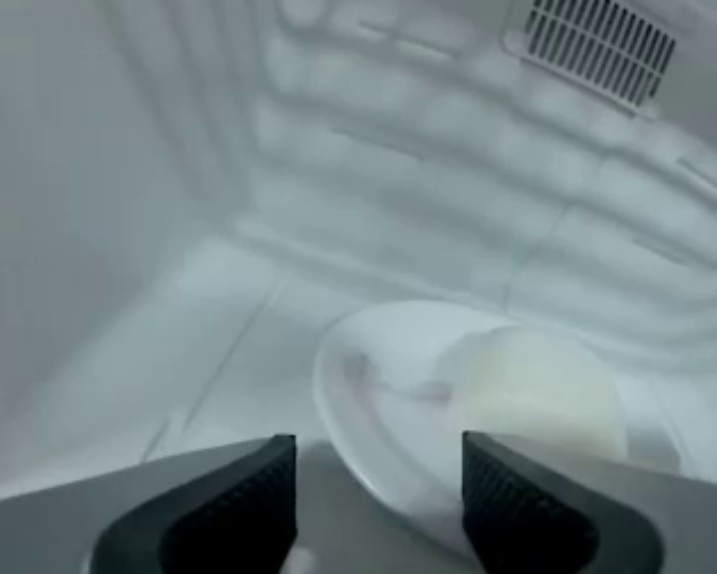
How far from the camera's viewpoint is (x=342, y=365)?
5.18 inches

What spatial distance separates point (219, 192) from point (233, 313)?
6.9 centimetres

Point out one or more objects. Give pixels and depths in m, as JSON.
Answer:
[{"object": "plate", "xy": [392, 404], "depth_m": 0.130}]

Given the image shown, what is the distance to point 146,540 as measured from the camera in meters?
0.047

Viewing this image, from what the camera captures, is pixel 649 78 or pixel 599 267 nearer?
pixel 649 78

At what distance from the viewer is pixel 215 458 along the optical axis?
8.2 cm

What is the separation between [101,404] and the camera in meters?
0.105

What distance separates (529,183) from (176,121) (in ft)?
0.616

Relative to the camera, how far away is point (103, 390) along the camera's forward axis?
0.108m

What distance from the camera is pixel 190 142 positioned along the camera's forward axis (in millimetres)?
139

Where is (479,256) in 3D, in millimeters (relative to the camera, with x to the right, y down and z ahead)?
(79, -20, 216)

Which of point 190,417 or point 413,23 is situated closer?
point 190,417

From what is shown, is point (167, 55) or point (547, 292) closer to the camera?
point (167, 55)

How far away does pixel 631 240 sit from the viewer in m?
0.188

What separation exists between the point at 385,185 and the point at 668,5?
0.202m

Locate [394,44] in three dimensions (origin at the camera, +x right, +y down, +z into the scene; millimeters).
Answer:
(17, -130, 159)

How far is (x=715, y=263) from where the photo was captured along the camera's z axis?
0.583ft

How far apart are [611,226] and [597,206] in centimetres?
1.9
